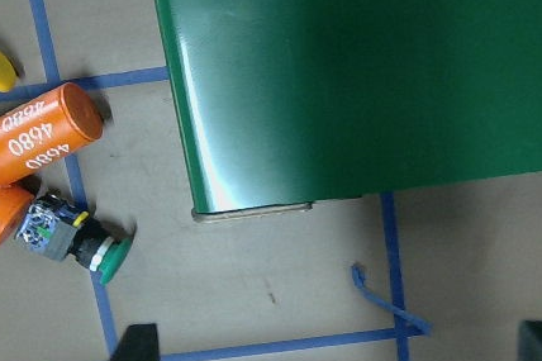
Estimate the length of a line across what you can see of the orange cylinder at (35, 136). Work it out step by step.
Actual size ≈ 4.3 cm
Endpoints: (20, 107), (49, 163)
Size in the image = √((49 − 20)² + (163 − 107)²) = 63 px
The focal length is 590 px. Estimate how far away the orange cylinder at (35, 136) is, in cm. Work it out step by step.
Distance from the camera = focal length × actual size / size in the image = 590 × 4.3 / 63 = 40.3 cm
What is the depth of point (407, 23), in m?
0.352
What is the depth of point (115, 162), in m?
0.449
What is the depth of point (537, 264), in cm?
47.2
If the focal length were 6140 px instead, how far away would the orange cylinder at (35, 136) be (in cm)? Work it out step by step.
Distance from the camera = focal length × actual size / size in the image = 6140 × 4.3 / 63 = 419.1 cm
